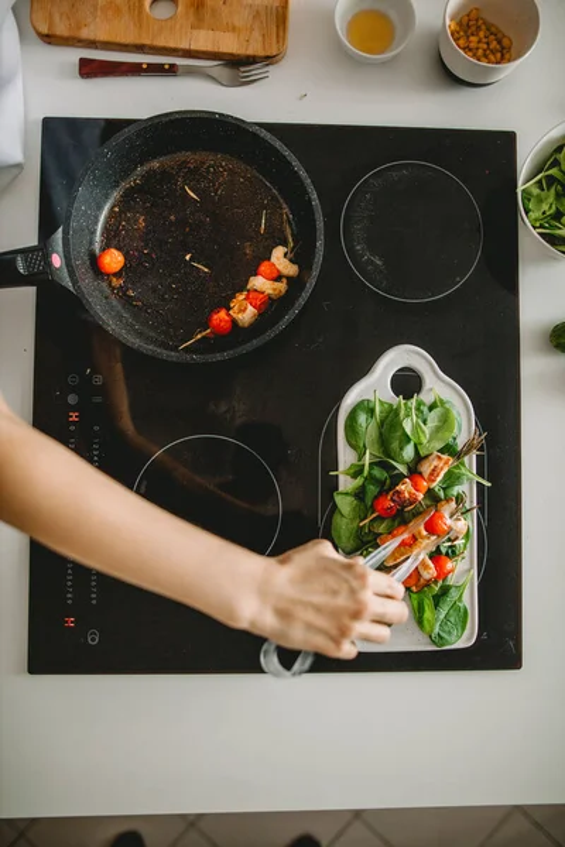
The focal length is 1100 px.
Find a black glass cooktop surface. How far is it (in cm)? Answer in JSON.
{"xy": [287, 397], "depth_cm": 118.7}
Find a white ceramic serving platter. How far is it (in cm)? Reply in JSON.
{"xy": [468, 427], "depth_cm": 116.5}
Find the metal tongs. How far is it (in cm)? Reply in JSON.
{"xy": [373, 565], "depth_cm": 104.0}
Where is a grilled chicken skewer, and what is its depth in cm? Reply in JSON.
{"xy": [427, 476], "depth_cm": 110.8}
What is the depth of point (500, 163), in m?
1.204
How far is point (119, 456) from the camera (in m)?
1.175
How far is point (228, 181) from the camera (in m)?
1.183
